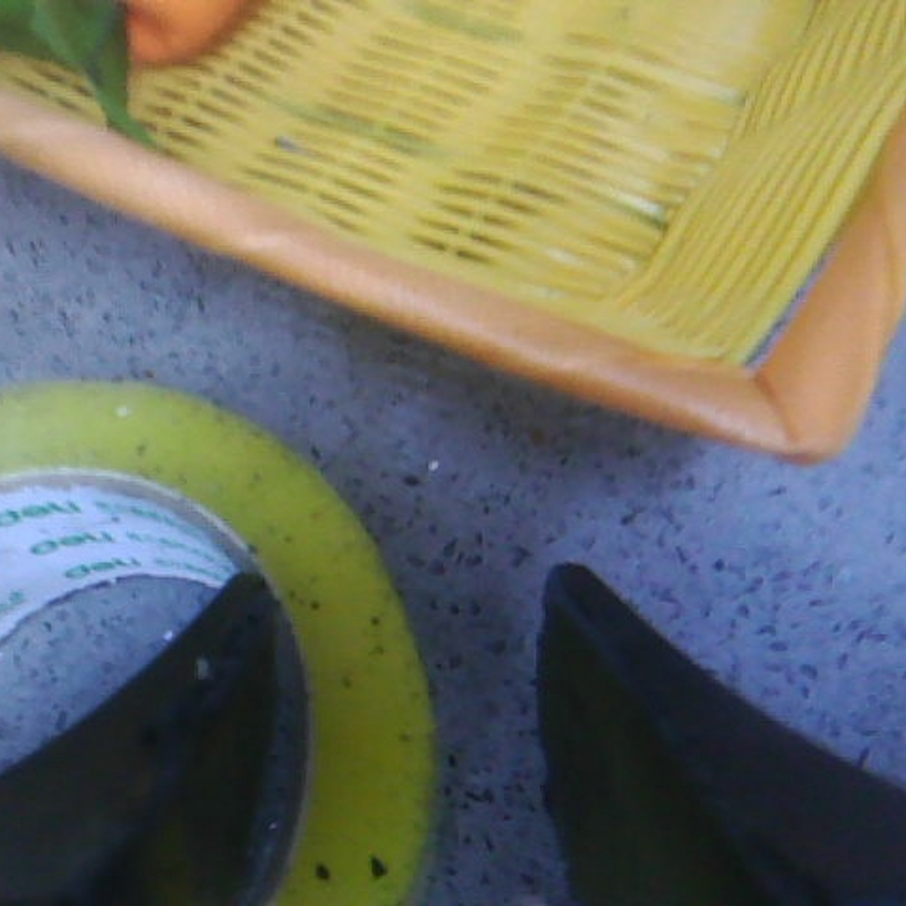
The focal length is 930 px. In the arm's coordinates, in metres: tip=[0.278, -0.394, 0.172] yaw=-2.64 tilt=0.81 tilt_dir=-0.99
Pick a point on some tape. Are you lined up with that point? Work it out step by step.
Tape: pixel (34, 491)
Going straight down, the gripper lands at: (398, 688)
Gap right in the image ≈ -0.056 m
Gap up in the image ≈ 0.029 m
Image right, in the arm's axes = (cos(yaw), sin(yaw)) = (cos(-2.64), sin(-2.64)) = (-0.877, -0.481)
Image up, in the arm's axes = (-sin(yaw), cos(yaw)) = (0.481, -0.877)
Move = gap right × image right + gap up × image up = -0.056 × (-0.877, -0.481) + 0.029 × (0.481, -0.877) = (0.063, 0.002) m
Goal = tip + move = (0.278, -0.394) + (0.063, 0.002) = (0.341, -0.392) m
Distance to move = √(0.063² + 0.002²) = 0.063 m
Lined up (within 0.02 m)? 0.063 ≥ 0.02, so no
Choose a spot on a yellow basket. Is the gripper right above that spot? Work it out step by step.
Yellow basket: pixel (589, 193)
Going straight down, the gripper lands at: (398, 688)
Gap right in the image ≈ 0.039 m
Gap up in the image ≈ 0.114 m
Image right, in the arm's axes = (cos(yaw), sin(yaw)) = (cos(-2.64), sin(-2.64)) = (-0.877, -0.481)
Image up, in the arm's axes = (-sin(yaw), cos(yaw)) = (0.481, -0.877)
Move = gap right × image right + gap up × image up = 0.039 × (-0.877, -0.481) + 0.114 × (0.481, -0.877) = (0.021, -0.119) m
Goal = tip + move = (0.278, -0.394) + (0.021, -0.119) = (0.299, -0.513) m
Distance to move = √(0.021² + (-0.119)²) = 0.121 m
Lined up (within 0.02 m)? 0.121 ≥ 0.02, so no
